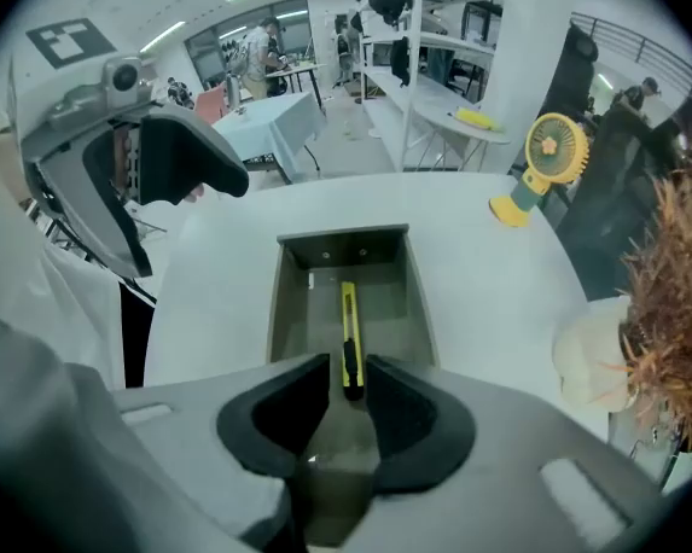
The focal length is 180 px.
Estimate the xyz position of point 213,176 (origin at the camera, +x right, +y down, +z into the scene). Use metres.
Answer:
(-0.100, -0.074, 0.108)

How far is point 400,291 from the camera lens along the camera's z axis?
168 mm

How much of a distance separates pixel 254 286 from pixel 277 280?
0.072 meters

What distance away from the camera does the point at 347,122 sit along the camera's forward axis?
196.5 cm

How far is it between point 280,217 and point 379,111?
8.047ft

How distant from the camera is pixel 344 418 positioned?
127mm

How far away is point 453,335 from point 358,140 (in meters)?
2.213

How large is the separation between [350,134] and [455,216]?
2246 millimetres

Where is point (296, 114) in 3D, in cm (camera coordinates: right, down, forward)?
(-28.8, -94.3, 82.0)

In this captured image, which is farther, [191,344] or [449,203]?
[449,203]

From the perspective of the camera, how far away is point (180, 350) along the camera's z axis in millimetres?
157

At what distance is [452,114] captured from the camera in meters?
0.600

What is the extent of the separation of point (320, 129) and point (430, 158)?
2.908 ft

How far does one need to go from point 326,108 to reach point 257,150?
8.418ft

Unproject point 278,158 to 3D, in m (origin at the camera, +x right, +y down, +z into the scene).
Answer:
(-0.371, -0.643, 0.855)

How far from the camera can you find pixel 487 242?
0.629 feet

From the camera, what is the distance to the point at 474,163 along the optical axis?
89.1 cm

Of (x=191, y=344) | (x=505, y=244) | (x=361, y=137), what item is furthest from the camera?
(x=361, y=137)

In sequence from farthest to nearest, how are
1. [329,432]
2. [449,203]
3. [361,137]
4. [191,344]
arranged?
[361,137], [449,203], [191,344], [329,432]

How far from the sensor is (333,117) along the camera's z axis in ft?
6.835

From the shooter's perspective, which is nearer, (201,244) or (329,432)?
(329,432)

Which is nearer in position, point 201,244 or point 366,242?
point 366,242

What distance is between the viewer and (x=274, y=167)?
1.018 metres
